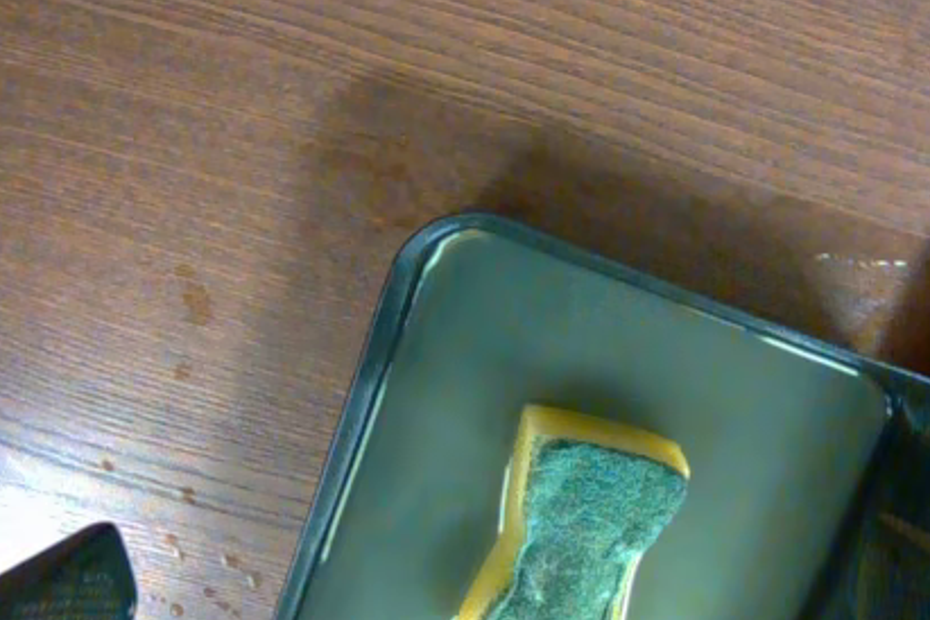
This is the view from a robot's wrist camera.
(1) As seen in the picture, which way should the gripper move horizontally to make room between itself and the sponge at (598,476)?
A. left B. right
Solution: A.
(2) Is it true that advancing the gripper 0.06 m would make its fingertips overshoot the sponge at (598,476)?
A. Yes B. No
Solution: B.
